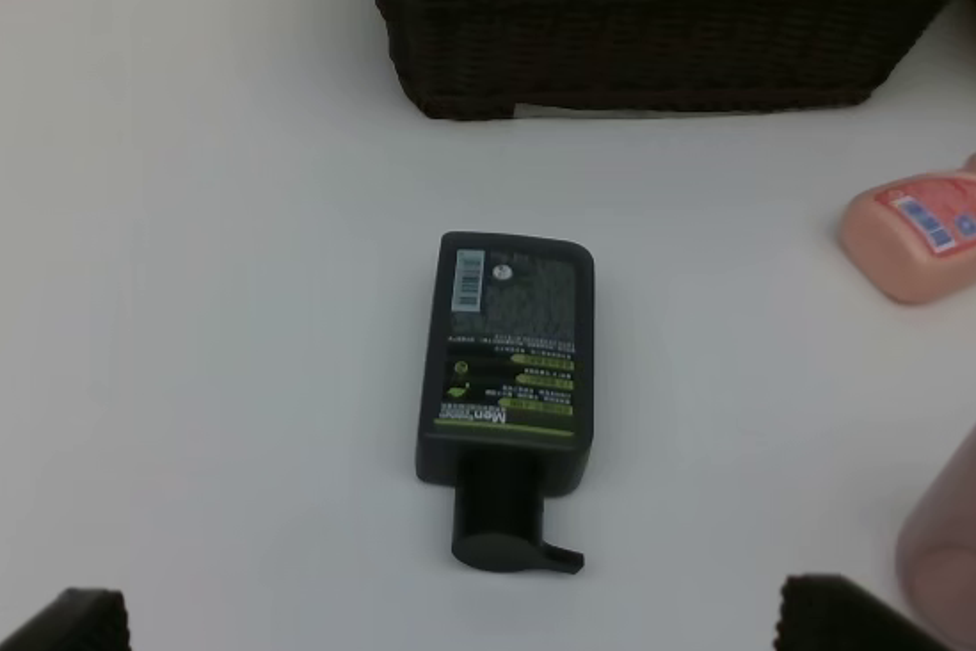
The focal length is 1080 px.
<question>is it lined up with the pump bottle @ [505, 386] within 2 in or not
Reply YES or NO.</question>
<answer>NO</answer>
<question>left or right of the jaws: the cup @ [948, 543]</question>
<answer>right</answer>
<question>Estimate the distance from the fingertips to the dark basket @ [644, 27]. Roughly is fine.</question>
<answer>40 cm</answer>
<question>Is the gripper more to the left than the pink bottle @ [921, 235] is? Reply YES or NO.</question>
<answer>YES</answer>
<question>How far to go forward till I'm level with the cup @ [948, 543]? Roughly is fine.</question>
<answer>20 cm</answer>
